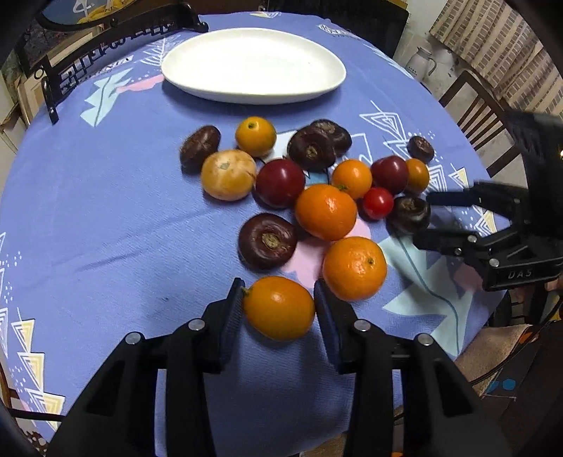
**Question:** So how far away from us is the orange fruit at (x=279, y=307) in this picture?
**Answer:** 4.1 inches

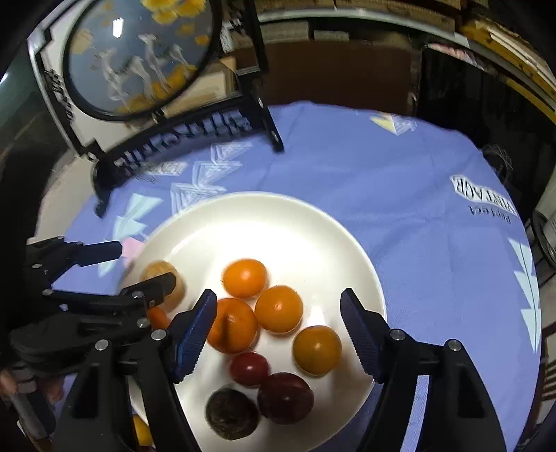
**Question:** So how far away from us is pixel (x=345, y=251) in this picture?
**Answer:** 7.1 inches

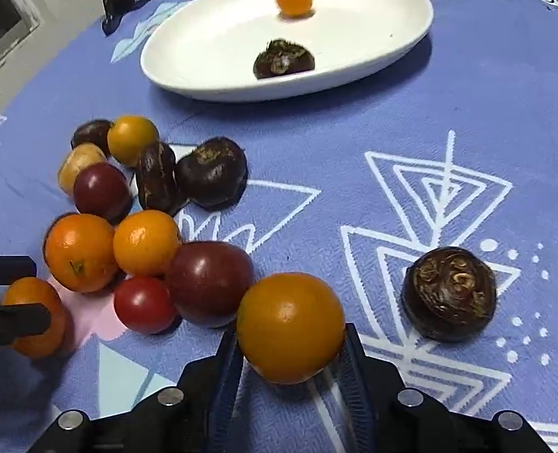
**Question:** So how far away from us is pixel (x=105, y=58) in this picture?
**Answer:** 15.0 inches

